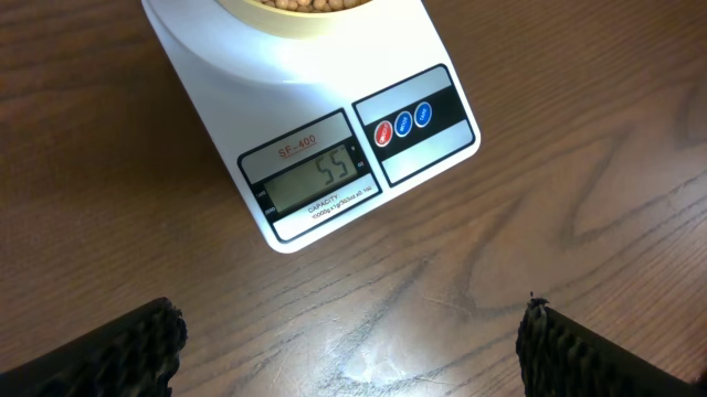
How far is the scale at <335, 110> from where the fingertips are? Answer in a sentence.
The scale at <335, 110> is located 14 centimeters from the end effector's fingertips.
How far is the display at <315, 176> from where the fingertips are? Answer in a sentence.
The display at <315, 176> is located 12 centimeters from the end effector's fingertips.
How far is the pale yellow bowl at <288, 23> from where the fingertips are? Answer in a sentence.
The pale yellow bowl at <288, 23> is located 13 centimeters from the end effector's fingertips.
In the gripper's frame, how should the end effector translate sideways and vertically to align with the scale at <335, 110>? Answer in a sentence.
To line the gripper up with the scale at <335, 110> in its own frame, it should move 1 centimeter left and 3 centimeters up.
